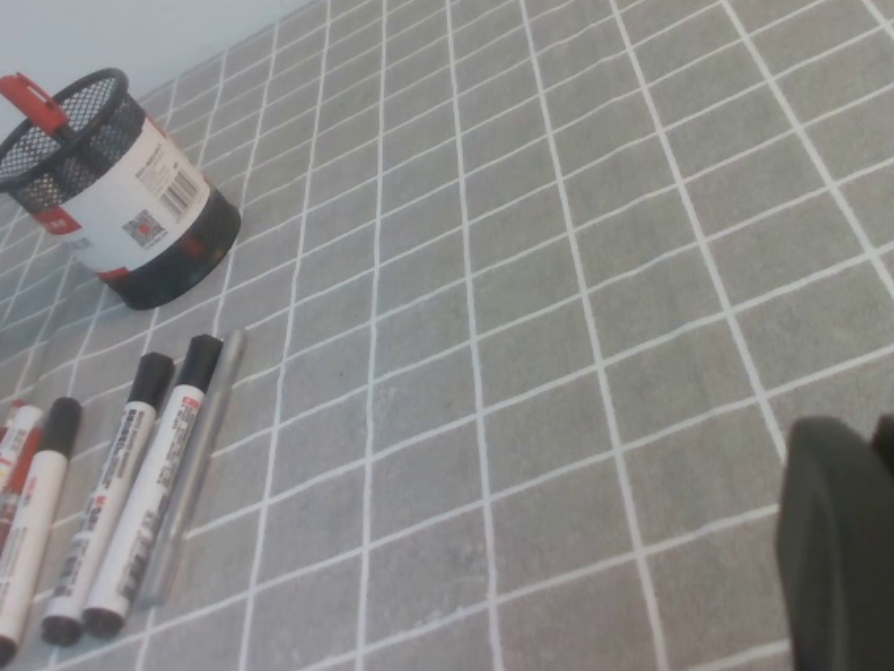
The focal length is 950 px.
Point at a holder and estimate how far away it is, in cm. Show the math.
Location: (118, 197)
Edges: (42, 228), (160, 129)
Apparent size = √((160 − 42)² + (228 − 129)²) = 154 px
Actual size ≈ 8.0 cm
Depth = focal length × actual size ÷ apparent size = 950 × 8.0 ÷ 154 = 49.4 cm
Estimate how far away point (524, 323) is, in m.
0.374
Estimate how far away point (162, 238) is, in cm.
50.6
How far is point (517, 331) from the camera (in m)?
0.373
